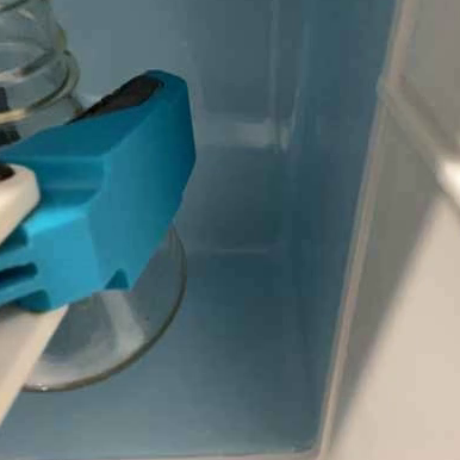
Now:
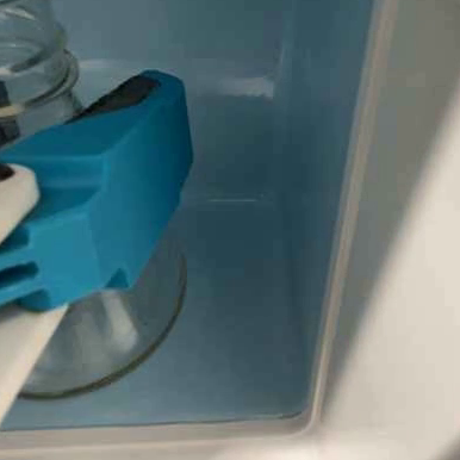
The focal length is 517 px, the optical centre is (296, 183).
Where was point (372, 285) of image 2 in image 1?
[369, 343]
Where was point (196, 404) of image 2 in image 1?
[217, 437]
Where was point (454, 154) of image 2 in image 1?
[424, 259]
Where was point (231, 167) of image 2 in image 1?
[249, 219]
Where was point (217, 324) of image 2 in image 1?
[236, 365]
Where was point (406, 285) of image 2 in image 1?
[394, 348]
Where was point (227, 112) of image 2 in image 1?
[246, 172]
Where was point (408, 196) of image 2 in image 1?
[394, 279]
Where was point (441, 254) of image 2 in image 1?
[416, 329]
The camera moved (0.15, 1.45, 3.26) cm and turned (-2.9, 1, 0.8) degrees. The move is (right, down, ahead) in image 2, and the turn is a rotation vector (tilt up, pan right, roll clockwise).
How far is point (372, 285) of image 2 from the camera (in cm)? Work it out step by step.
Match in image 1: (369, 343)
Lens distortion: small
With the camera's turn undone = (369, 343) rotated by (2.9, -1, -0.8) degrees = (361, 313)
Disparity in y = 313 - 285 = 28 px
Pixels from centre = 313 - 183 = 130 px
Depth = (focal length · move down - pixels from centre · move ahead) / disparity = (517 · 1.45 - 130 · 3.26) / 28 = (749.65 - 423.8) / 28 = 325.85 / 28 = 11.6 cm
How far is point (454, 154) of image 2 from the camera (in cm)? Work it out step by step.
Match in image 1: (424, 259)
Lens distortion: small
With the camera's turn undone = (424, 259) rotated by (2.9, -1, -0.8) degrees = (415, 230)
Disparity in y = 230 - 154 = 76 px
Pixels from centre = 230 - 183 = 47 px
Depth = (focal length · move down - pixels from centre · move ahead) / disparity = (517 · 1.45 - 47 · 3.26) / 76 = (749.65 - 153.22) / 76 = 596.43 / 76 = 7.8 cm
